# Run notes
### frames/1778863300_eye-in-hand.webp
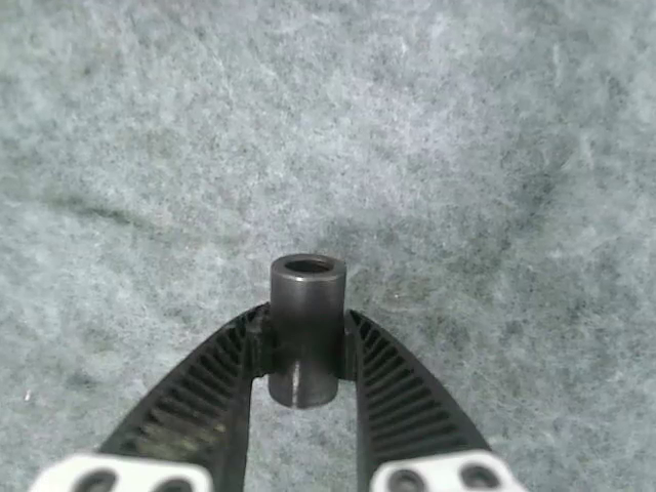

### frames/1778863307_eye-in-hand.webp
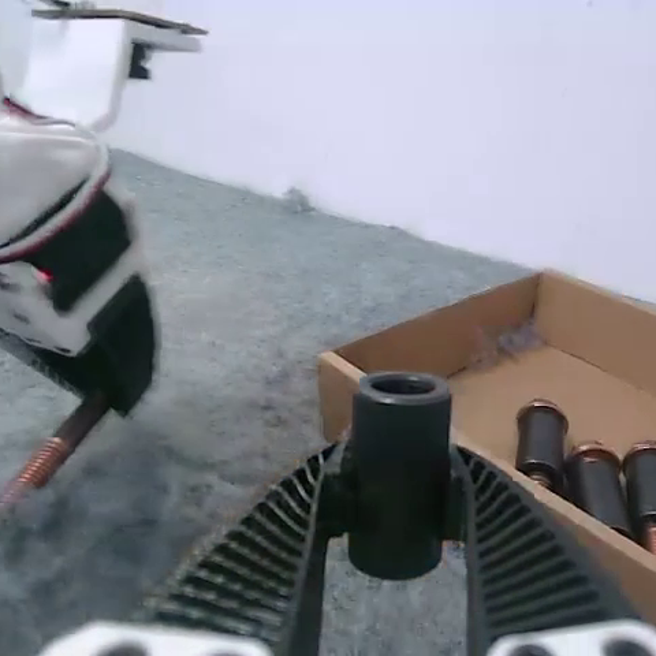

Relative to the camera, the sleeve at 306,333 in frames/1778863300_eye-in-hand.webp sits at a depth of 4.6 inches.
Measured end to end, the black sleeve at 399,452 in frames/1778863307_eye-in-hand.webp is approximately 1.6 inches.
